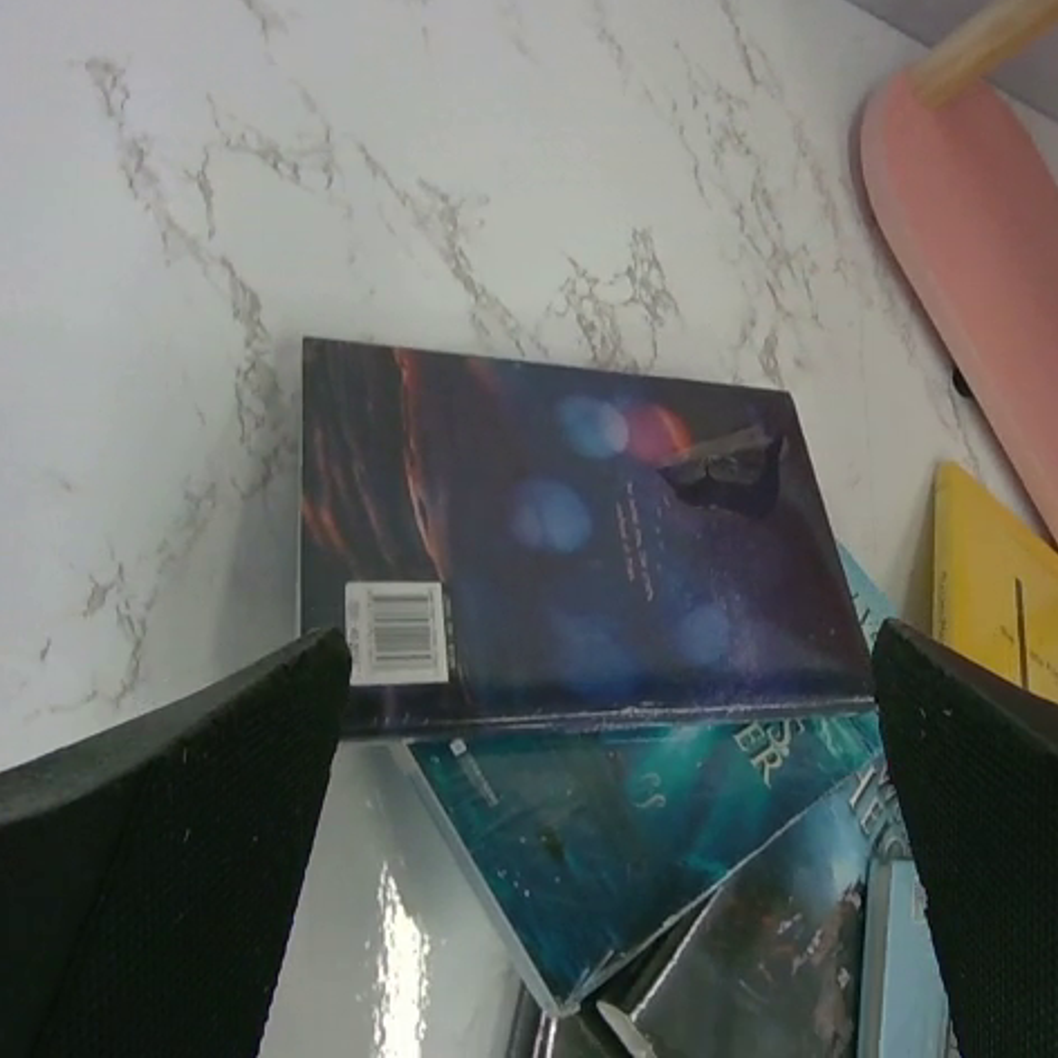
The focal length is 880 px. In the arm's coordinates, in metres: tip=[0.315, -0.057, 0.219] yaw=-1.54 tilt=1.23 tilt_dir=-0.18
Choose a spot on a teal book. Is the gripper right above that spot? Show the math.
Teal book: at (588, 839)
Where the gripper would land: (373, 702)
Error right in the image ≈ 0.076 m
Error up in the image ≈ -0.043 m
Image right, in the arm's axes = (cos(yaw), sin(yaw)) = (cos(-1.54), sin(-1.54)) = (0.031, -1.000)
Image up, in the arm's axes = (-sin(yaw), cos(yaw)) = (1.000, 0.031)
Move = error right × image right + error up × image up = 0.076 × (0.031, -1.000) + (-0.043) × (1.000, 0.031) = (-0.041, -0.077) m
New position = tip + move = (0.315, -0.057) + (-0.041, -0.077) = (0.274, -0.134) m
Distance to move = √((-0.041)² + (-0.077)²) = 0.087 m
Lined up (within 0.02 m)? 0.087 ≥ 0.02, so no
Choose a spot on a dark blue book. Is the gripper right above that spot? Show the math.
Dark blue book: at (548, 548)
Where the gripper would land: (373, 702)
Error right in the image ≈ 0.061 m
Error up in the image ≈ 0.058 m
Image right, in the arm's axes = (cos(yaw), sin(yaw)) = (cos(-1.54), sin(-1.54)) = (0.031, -1.000)
Image up, in the arm's axes = (-sin(yaw), cos(yaw)) = (1.000, 0.031)
Move = error right × image right + error up × image up = 0.061 × (0.031, -1.000) + 0.058 × (1.000, 0.031) = (0.060, -0.059) m
New position = tip + move = (0.315, -0.057) + (0.060, -0.059) = (0.375, -0.116) m
Distance to move = √(0.060² + (-0.059)²) = 0.084 m
Lined up (within 0.02 m)? 0.084 ≥ 0.02, so no
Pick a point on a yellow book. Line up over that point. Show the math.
Yellow book: at (1016, 610)
Where the gripper would land: (373, 702)
Error right in the image ≈ 0.358 m
Error up in the image ≈ 0.064 m
Image right, in the arm's axes = (cos(yaw), sin(yaw)) = (cos(-1.54), sin(-1.54)) = (0.031, -1.000)
Image up, in the arm's axes = (-sin(yaw), cos(yaw)) = (1.000, 0.031)
Move = error right × image right + error up × image up = 0.358 × (0.031, -1.000) + 0.064 × (1.000, 0.031) = (0.075, -0.356) m
New position = tip + move = (0.315, -0.057) + (0.075, -0.356) = (0.390, -0.413) m
Distance to move = √(0.075² + (-0.356)²) = 0.364 m
Already lined up (within 0.02 m)? 0.364 ≥ 0.02, so no
